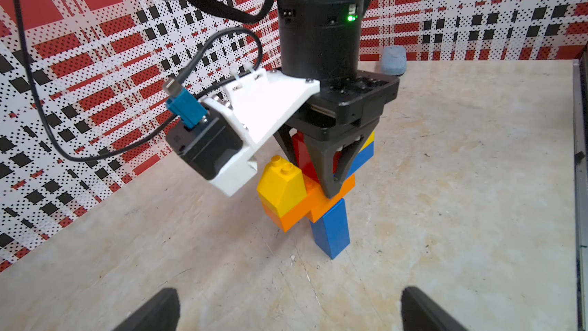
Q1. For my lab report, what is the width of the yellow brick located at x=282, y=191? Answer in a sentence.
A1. In reality, the yellow brick located at x=282, y=191 is 3.9 centimetres wide.

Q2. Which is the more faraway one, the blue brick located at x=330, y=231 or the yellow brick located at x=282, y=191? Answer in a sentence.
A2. Comparing the blue brick located at x=330, y=231 with the yellow brick located at x=282, y=191, the object at greater depth is the blue brick.

